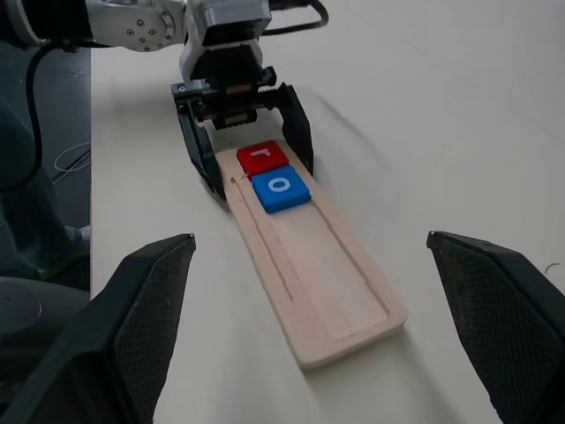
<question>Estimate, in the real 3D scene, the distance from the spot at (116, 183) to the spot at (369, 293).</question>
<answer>My estimate is 0.19 m.</answer>
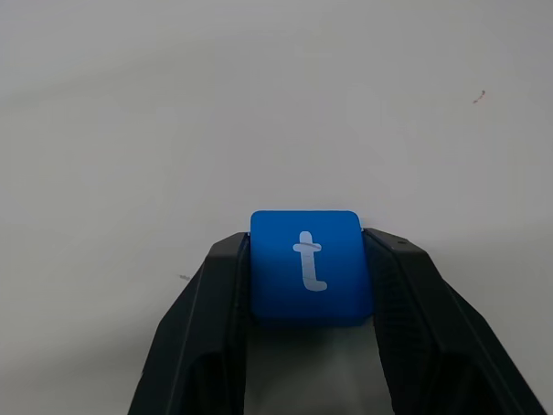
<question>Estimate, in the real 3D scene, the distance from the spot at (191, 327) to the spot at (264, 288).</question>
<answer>My estimate is 0.03 m.</answer>
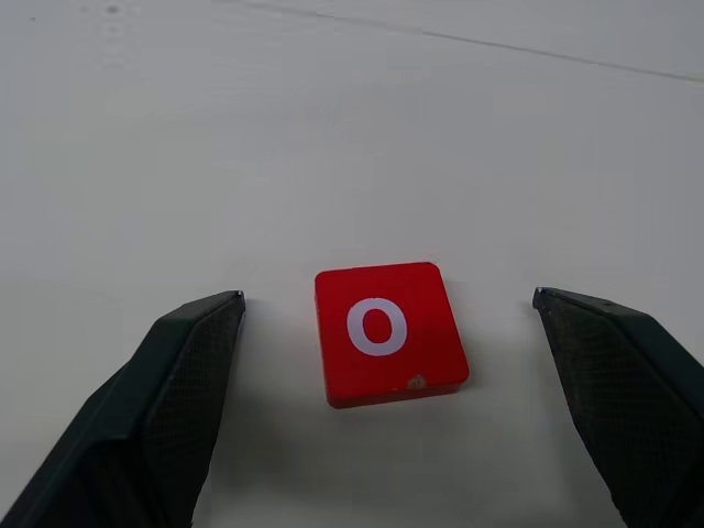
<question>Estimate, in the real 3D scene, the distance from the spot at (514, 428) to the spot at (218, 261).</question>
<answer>My estimate is 0.09 m.</answer>
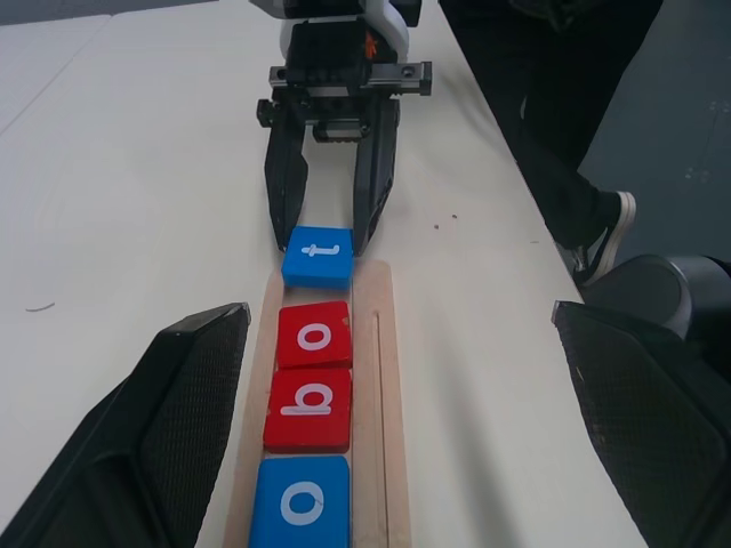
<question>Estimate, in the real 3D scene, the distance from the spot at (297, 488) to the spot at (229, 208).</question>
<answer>My estimate is 0.17 m.</answer>
